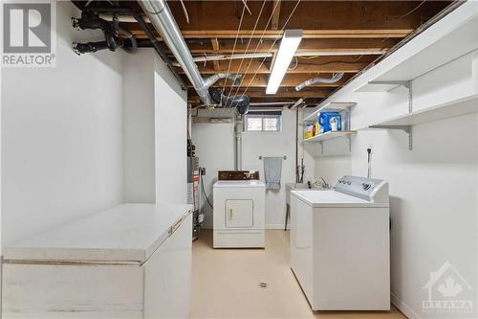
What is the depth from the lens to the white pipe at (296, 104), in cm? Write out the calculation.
Edge pixels: (290, 108), (303, 99)
Real span across the line of sight ≈ 28.1 cm
Span in pixels = √((303 − 290)² + (108 − 99)²) = 16 px
Focal length ≈ 230 px
Depth = focal length × real span ÷ span in pixels = 230 × 28.1 ÷ 16 = 403.9 cm
